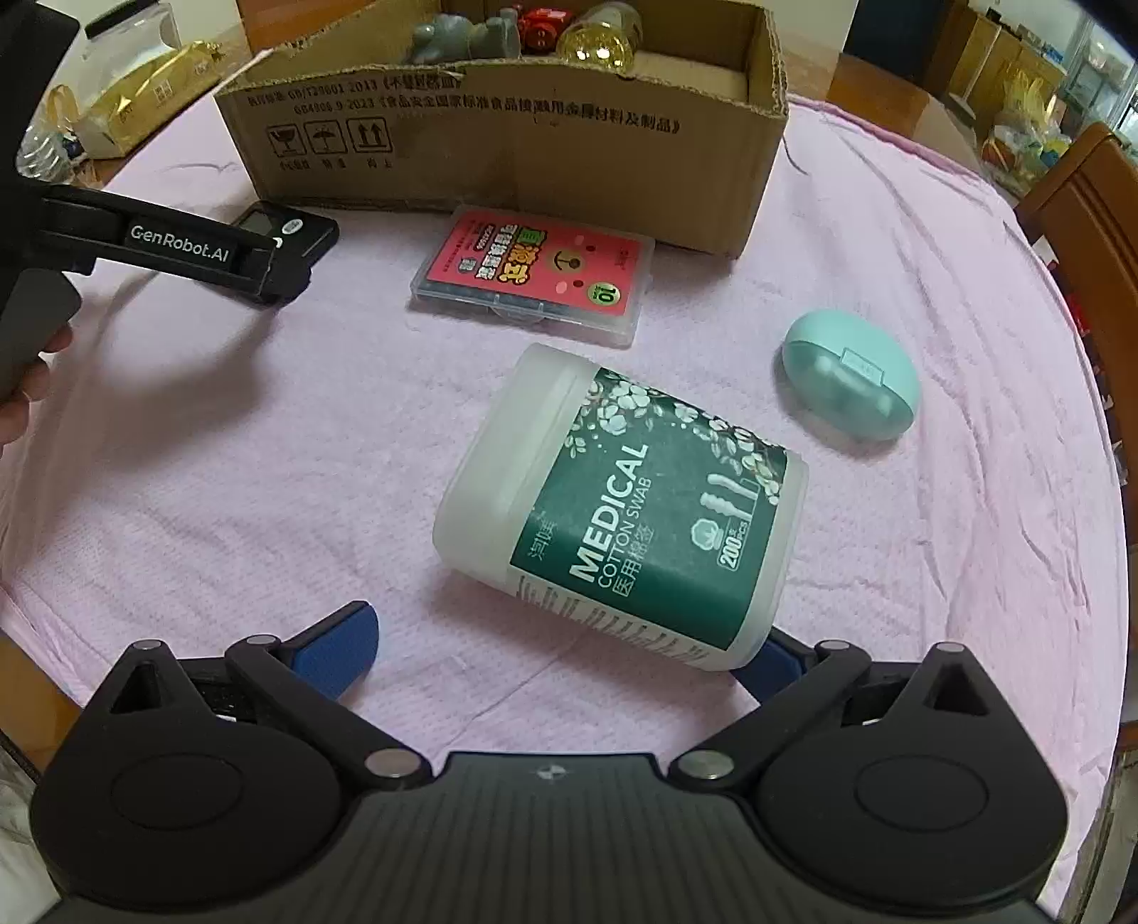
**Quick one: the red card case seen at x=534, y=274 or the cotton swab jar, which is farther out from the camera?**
the red card case

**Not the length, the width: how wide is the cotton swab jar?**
80 mm

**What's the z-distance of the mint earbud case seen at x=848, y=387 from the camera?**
162 mm

